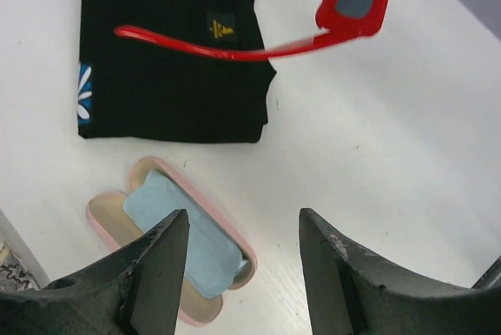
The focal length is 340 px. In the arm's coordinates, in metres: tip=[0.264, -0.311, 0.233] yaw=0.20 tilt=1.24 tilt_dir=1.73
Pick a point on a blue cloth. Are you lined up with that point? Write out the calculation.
Blue cloth: pixel (214, 257)
Spot straight below the gripper: (218, 262)
Error right in the image ≈ -0.005 m
Error up in the image ≈ 0.006 m
Image right, in the arm's axes = (cos(yaw), sin(yaw)) = (cos(0.20), sin(0.20)) = (0.980, 0.199)
Image up, in the arm's axes = (-sin(yaw), cos(yaw)) = (-0.199, 0.980)
Move = error right * image right + error up * image up = -0.005 * (0.980, 0.199) + 0.006 * (-0.199, 0.980) = (-0.006, 0.005) m
New position = tip + move = (0.264, -0.311) + (-0.006, 0.005) = (0.258, -0.306) m
Distance to move = sqrt((-0.006)^2 + 0.005^2) = 0.008 m
Lined up (within 0.02 m)? 0.008 < 0.02, so yes
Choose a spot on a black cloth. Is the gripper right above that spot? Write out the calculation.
Black cloth: pixel (148, 91)
Spot straight below the gripper: (218, 262)
Error right in the image ≈ -0.082 m
Error up in the image ≈ 0.182 m
Image right, in the arm's axes = (cos(yaw), sin(yaw)) = (cos(0.20), sin(0.20)) = (0.980, 0.199)
Image up, in the arm's axes = (-sin(yaw), cos(yaw)) = (-0.199, 0.980)
Move = error right * image right + error up * image up = -0.082 * (0.980, 0.199) + 0.182 * (-0.199, 0.980) = (-0.117, 0.162) m
New position = tip + move = (0.264, -0.311) + (-0.117, 0.162) = (0.147, -0.149) m
Distance to move = sqrt((-0.117)^2 + 0.162^2) = 0.200 m
Lined up (within 0.02 m)? 0.200 >= 0.02, so no
